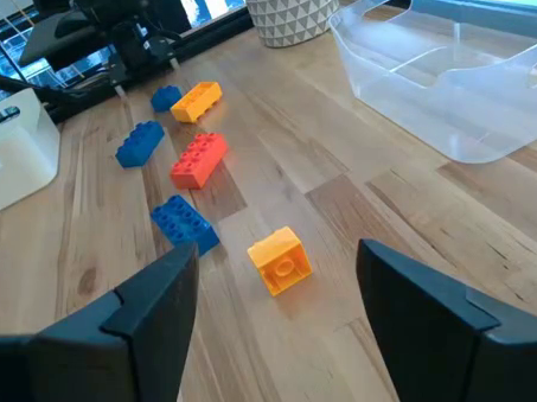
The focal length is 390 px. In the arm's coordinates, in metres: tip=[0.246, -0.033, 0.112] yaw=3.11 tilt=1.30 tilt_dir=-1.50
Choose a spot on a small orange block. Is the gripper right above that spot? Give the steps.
Small orange block: pixel (281, 260)
Where the gripper would land: below the image
Gap right in the image: about -0.024 m
Gap up in the image: about 0.090 m
Image right, in the arm's axes = (cos(yaw), sin(yaw)) = (cos(3.11), sin(3.11)) = (-1.000, 0.032)
Image up, in the arm's axes = (-sin(yaw), cos(yaw)) = (-0.032, -1.000)
Move = gap right * image right + gap up * image up = -0.024 * (-1.000, 0.032) + 0.090 * (-0.032, -1.000) = (0.021, -0.091) m
Target = tip + move = (0.246, -0.033) + (0.021, -0.091) = (0.267, -0.124) m
Length of the move = sqrt(0.021^2 + (-0.091)^2) = 0.093 m
Lined up (within 0.02 m)? 0.093 >= 0.02, so no
